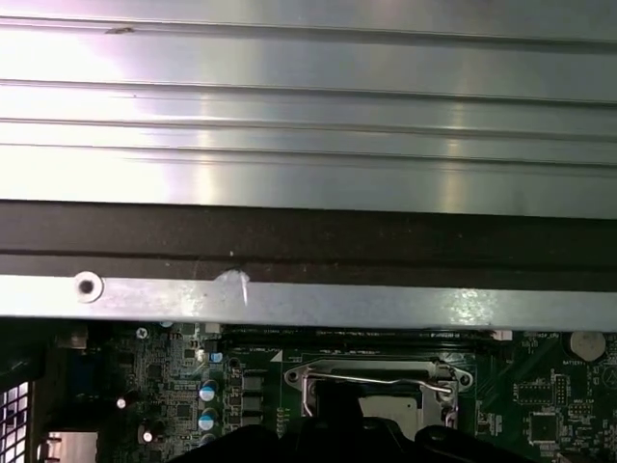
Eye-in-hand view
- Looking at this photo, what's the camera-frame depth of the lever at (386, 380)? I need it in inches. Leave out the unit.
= 8.0
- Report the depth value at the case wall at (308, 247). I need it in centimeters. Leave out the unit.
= 6.0
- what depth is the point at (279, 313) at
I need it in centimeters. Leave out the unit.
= 6.1
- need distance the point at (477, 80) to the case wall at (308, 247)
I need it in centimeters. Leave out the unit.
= 23.5
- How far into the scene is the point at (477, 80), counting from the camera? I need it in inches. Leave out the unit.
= 9.5
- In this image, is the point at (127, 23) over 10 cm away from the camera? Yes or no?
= yes
